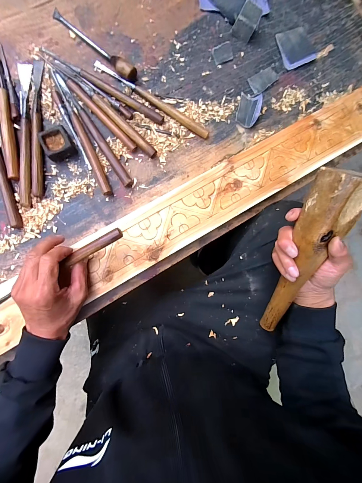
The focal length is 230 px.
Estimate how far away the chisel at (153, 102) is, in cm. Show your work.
Edge pixels: (95, 62), (208, 136)
True size ≈ 25.7 cm
Size in pixels = √((208 - 95)² + (136 - 62)²) = 135 px
Depth = focal length · true size / size in pixels = 230 · 25.7 / 135 = 43.8 cm
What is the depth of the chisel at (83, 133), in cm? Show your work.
Edge pixels: (50, 68), (107, 196)
True size ≈ 25.6 cm
Size in pixels = √((107 - 50)² + (196 - 68)²) = 140 px
Depth = focal length · true size / size in pixels = 230 · 25.6 / 140 = 42.1 cm
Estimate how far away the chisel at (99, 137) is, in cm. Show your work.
Edge pixels: (56, 74), (130, 186)
True size ≈ 24.7 cm
Size in pixels = √((130 - 56)² + (186 - 74)²) = 134 px
Depth = focal length · true size / size in pixels = 230 · 24.7 / 134 = 42.4 cm
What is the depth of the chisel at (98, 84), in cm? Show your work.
Edge pixels: (42, 52), (163, 118)
True size ≈ 25.8 cm
Size in pixels = √((163 - 42)² + (118 - 52)²) = 138 px
Depth = focal length · true size / size in pixels = 230 · 25.8 / 138 = 43.0 cm
